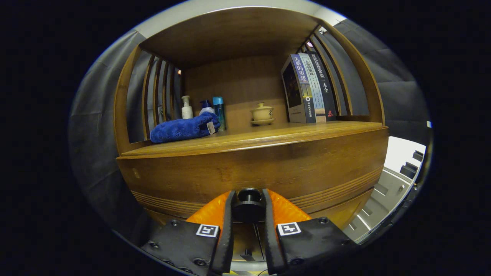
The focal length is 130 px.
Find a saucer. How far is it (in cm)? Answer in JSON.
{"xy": [263, 122], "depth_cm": 41.4}
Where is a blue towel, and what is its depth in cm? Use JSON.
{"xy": [179, 129], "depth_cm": 26.4}
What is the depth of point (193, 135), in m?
0.267
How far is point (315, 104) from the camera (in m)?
0.288
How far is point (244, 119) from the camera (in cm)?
50.7
